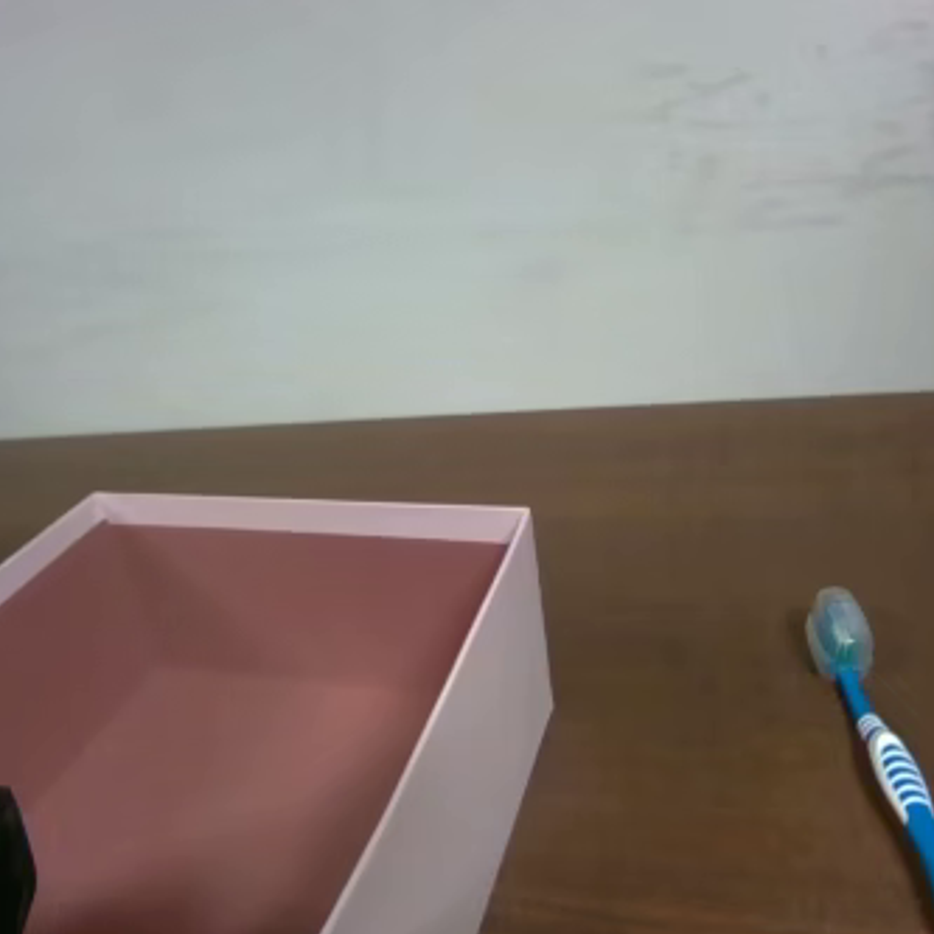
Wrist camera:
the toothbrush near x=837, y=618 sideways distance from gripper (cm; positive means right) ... 15
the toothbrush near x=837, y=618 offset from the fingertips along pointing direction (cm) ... 24
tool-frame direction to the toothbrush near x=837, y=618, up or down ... down
